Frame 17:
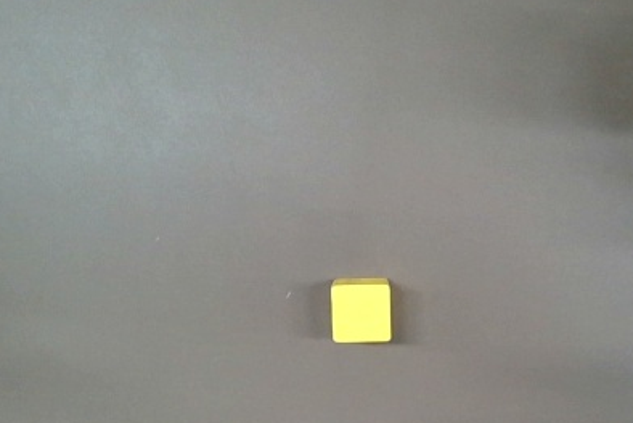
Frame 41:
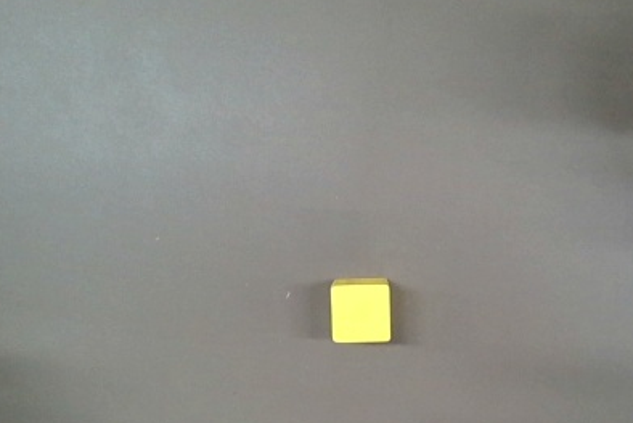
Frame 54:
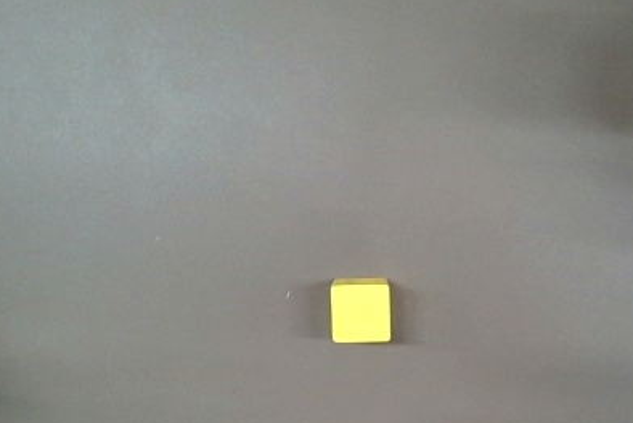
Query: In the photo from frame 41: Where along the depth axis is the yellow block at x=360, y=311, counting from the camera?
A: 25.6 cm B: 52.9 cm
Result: B
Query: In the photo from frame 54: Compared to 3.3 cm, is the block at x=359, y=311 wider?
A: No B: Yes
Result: B
